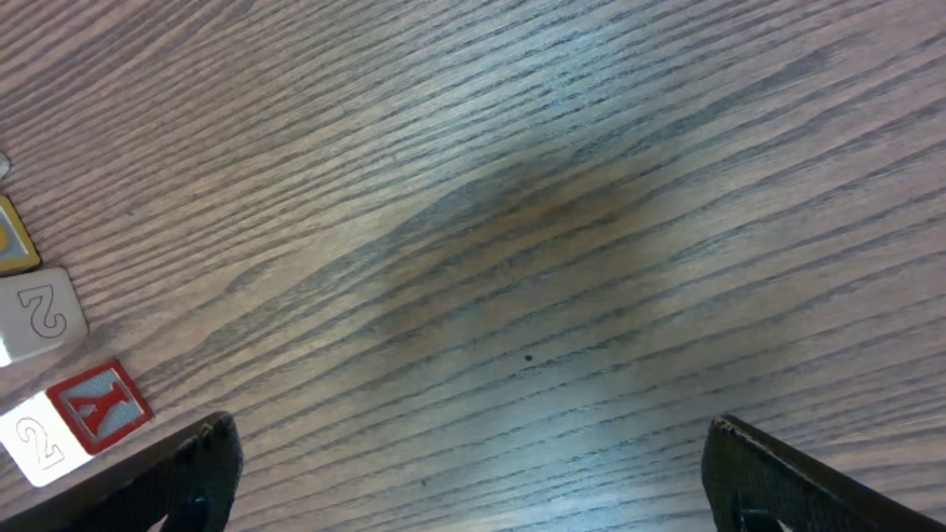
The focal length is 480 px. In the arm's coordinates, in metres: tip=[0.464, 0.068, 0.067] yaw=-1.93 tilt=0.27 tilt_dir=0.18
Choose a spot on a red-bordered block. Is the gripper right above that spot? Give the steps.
Red-bordered block: at (96, 399)
Going straight down, the gripper lands at: (499, 323)
Gap right in the picture ≈ -0.152 m
Gap up in the picture ≈ -0.035 m
Picture right, in the arm's axes = (cos(yaw), sin(yaw)) = (cos(-1.93), sin(-1.93)) = (-0.352, -0.936)
Picture up, in the arm's axes = (-sin(yaw), cos(yaw)) = (0.936, -0.352)
Move = gap right * picture right + gap up * picture up = -0.152 * (-0.352, -0.936) + (-0.035) * (0.936, -0.352) = (0.021, 0.155) m
Target = tip + move = (0.464, 0.068) + (0.021, 0.155) = (0.485, 0.223) m
Length of the move = sqrt(0.021^2 + 0.155^2) = 0.156 m
Lined up (within 0.02 m)? 0.156 >= 0.02, so no
